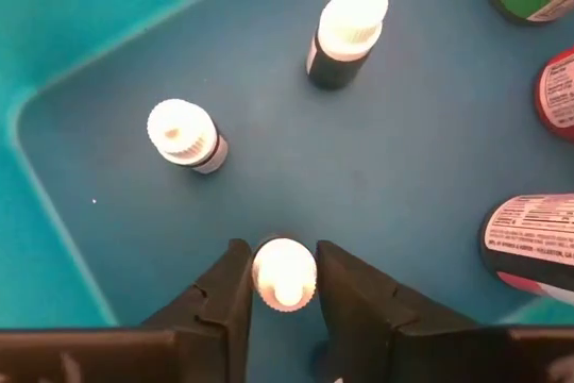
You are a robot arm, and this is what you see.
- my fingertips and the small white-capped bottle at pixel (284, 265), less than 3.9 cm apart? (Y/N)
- Y
